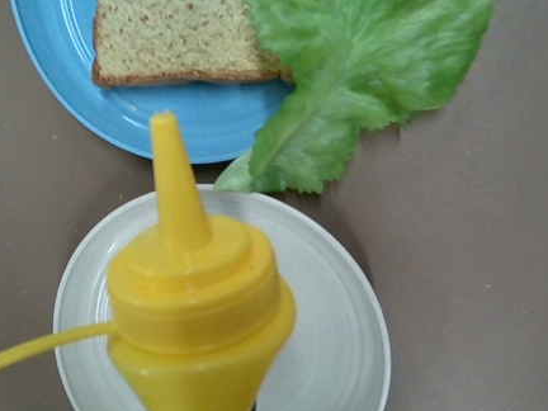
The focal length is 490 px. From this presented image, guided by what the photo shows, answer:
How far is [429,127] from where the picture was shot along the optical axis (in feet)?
0.87

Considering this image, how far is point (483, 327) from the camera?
0.27m

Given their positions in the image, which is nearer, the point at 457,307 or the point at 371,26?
the point at 371,26

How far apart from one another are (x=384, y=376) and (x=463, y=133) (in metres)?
0.14

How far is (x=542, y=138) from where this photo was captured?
0.26 m

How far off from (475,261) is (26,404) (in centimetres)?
31.4

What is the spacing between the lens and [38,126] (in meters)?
0.30

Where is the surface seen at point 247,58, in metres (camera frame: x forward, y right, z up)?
(0.255, -0.013, 0.074)

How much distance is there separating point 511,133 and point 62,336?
0.28m

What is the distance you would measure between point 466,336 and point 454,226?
6.4 cm

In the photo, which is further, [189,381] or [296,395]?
[296,395]

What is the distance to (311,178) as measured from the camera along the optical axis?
25.2 cm

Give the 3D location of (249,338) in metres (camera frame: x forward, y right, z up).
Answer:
(0.101, -0.005, -0.028)

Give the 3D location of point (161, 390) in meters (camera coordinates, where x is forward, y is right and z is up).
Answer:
(0.098, -0.023, -0.038)

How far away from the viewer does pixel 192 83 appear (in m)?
0.28

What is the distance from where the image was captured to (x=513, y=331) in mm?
270

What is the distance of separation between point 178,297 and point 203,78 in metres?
0.19

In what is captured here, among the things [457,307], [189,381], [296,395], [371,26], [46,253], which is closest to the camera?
[189,381]

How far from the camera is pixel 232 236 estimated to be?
4.15 inches

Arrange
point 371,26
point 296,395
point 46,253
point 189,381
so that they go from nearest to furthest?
point 189,381 < point 371,26 < point 296,395 < point 46,253

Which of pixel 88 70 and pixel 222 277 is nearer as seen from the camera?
pixel 222 277

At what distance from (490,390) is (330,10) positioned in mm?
223

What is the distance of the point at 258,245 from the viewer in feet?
0.35
